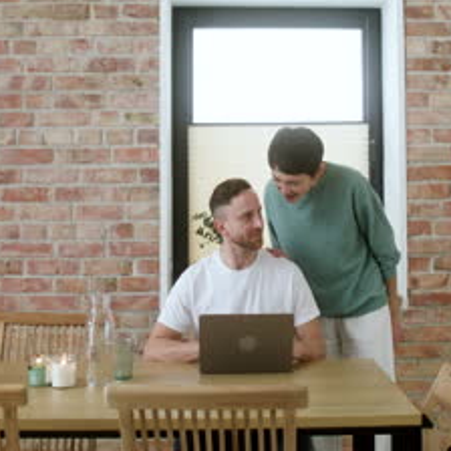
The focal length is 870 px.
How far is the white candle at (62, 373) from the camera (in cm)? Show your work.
Edges: (63, 353), (63, 388)
Real size: about 9.5 cm
Size in the image = 388 - 353 = 35 px
Distance = focal length * real size / size in the image = 870 * 9.5 / 35 = 236.1 cm
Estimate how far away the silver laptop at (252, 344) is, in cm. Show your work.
Edges: (199, 344), (293, 344)
Real size: about 26.6 cm
Size in the image = 293 - 199 = 94 px
Distance = focal length * real size / size in the image = 870 * 26.6 / 94 = 246.2 cm
